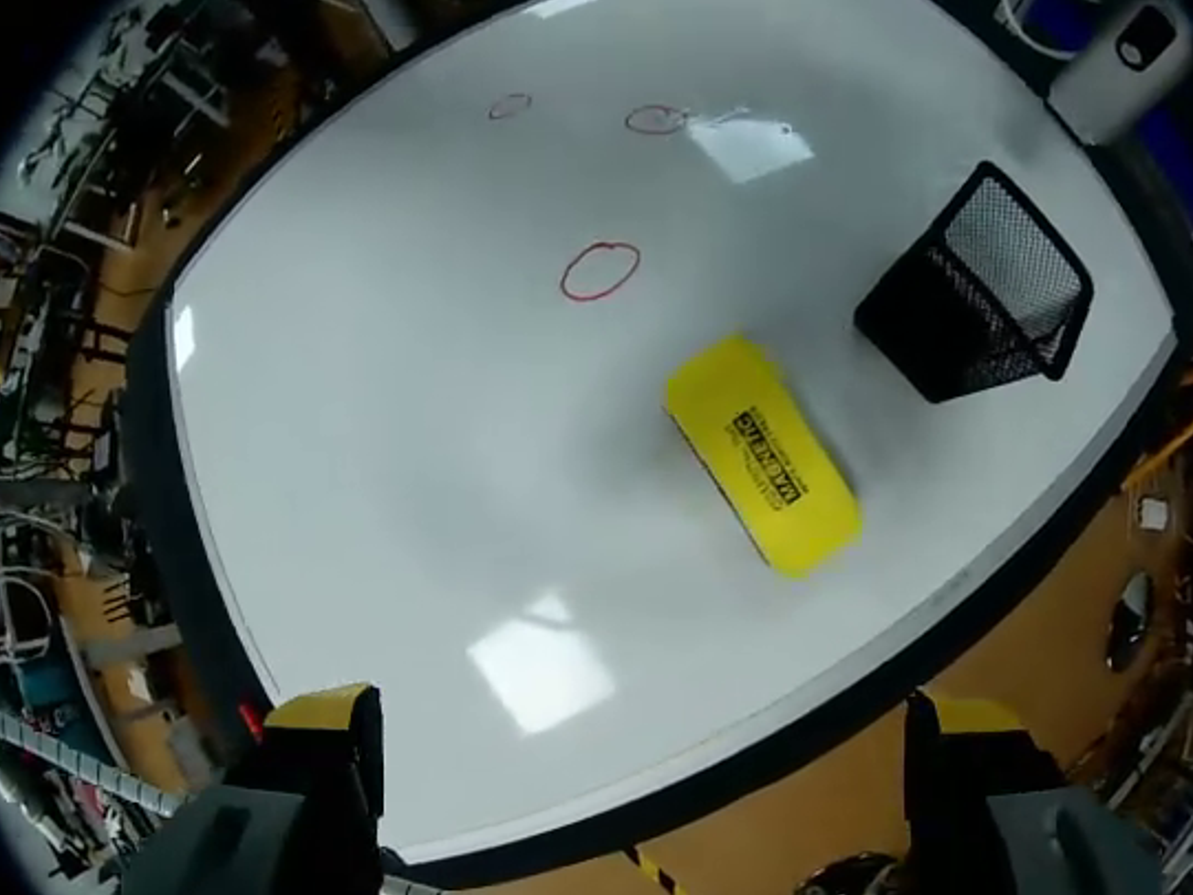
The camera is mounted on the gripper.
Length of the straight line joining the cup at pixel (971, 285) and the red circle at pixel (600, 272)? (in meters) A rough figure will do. My estimate is 0.18 m.
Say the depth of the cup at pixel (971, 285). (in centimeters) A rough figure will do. It's about 13 cm away.
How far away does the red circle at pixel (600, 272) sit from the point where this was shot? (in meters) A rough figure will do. The depth is 0.23 m.
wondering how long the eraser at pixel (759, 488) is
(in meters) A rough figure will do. 0.11 m.
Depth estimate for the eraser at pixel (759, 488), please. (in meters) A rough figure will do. It's about 0.20 m away.
